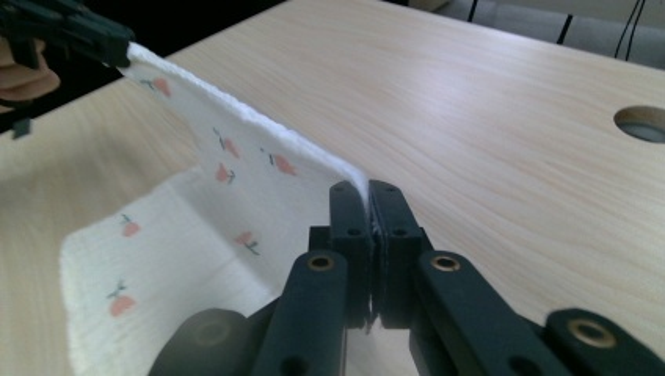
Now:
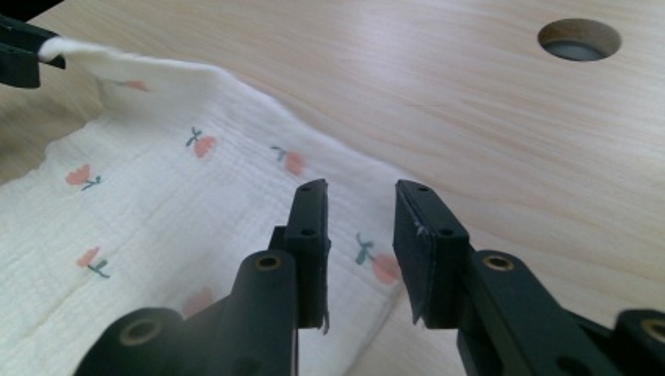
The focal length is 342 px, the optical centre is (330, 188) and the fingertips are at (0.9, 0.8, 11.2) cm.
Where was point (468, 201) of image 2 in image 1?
[551, 241]
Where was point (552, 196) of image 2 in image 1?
[621, 246]
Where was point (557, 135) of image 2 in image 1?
[626, 199]
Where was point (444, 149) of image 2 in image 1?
[528, 197]
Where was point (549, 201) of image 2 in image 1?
[618, 249]
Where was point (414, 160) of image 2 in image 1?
[501, 202]
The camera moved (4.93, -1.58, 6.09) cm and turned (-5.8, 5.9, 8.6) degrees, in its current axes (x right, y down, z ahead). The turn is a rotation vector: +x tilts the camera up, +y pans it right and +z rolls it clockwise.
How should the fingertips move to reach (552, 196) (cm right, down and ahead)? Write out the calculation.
In image 1: (621, 246)
Lens distortion: small
Corrected for the turn = (621, 246) rotated by (5.8, -5.9, -8.6) degrees = (566, 170)
Parallax in y = 170 − 196 = -26 px
Pixels from centre = 170 − 188 = -18 px
Depth = (focal length × move down − pixels from centre × move ahead) ÷ parallax = (342 × (-1.58) − (-18) × 6.09) ÷ (-26) = (-540.36 − (-109.62)) ÷ (-26) = -430.74 ÷ (-26) = 16.6 cm
Right of the camera = (x − centre x) × depth ÷ focal length = (552 − 330) × 16.6 ÷ 342 = 10.8 cm
Down from the camera = (y − centre y) × depth ÷ focal length = (196 − 188) × 16.6 ÷ 342 = 0.4 cm
Offset = (right, down, depth) − fingertips = (10.8, 0.4, 16.6) − (0.9, 0.8, 11.2) = (9.9, -0.4, 5.4) cm
Would the fingertips close on that exact spot? no
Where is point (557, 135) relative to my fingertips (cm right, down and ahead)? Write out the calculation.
In image 1: (626, 199)
Lens distortion: small, but the parallax is too slight for a reliable depth
Depth by eye ≈ 18.9 cm
Right of the camera ≈ 12.7 cm
Down from the camera ≈ -3.0 cm
Offset = (right, down, depth) − fingertips = (12.7, -3.0, 18.9) − (0.9, 0.8, 11.2) = (11.8, -3.8, 7.7) cm
Would the fingertips close on that exact spot? no
